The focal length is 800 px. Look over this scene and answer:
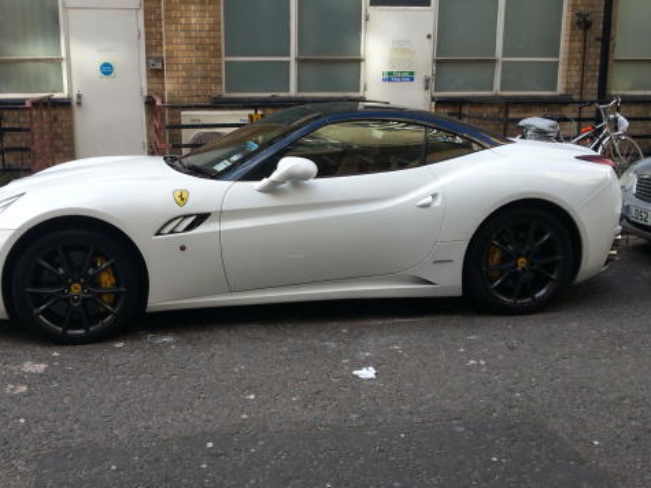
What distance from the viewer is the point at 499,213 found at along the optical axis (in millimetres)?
5382

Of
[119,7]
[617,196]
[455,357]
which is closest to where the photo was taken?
[455,357]

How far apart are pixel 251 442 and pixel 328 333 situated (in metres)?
1.55

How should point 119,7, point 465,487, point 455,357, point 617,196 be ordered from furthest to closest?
1. point 119,7
2. point 617,196
3. point 455,357
4. point 465,487

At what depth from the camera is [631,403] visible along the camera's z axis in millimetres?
4153

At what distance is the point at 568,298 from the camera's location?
601 cm

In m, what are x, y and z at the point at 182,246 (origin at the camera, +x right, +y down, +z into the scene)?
(-0.87, 0.01, 4.83)

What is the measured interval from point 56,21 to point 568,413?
9.07m

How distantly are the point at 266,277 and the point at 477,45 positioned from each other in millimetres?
7890

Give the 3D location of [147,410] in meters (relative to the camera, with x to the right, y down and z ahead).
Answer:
(-0.89, 0.83, 3.95)

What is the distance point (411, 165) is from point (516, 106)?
7.13 m

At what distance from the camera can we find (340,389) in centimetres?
424

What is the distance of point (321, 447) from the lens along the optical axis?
3599mm

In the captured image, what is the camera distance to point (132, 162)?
5.60 m

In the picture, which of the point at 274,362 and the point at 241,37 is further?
the point at 241,37

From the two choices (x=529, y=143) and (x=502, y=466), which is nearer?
(x=502, y=466)

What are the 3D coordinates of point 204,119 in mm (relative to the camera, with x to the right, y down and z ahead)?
(-1557, -1601, 10251)

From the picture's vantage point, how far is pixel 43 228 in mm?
4696

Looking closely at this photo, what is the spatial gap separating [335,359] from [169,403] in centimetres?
107

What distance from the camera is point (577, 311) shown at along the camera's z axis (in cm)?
568

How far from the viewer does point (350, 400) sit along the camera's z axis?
13.5 ft

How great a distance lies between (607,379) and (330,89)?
7686 mm

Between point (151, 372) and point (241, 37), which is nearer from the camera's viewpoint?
point (151, 372)
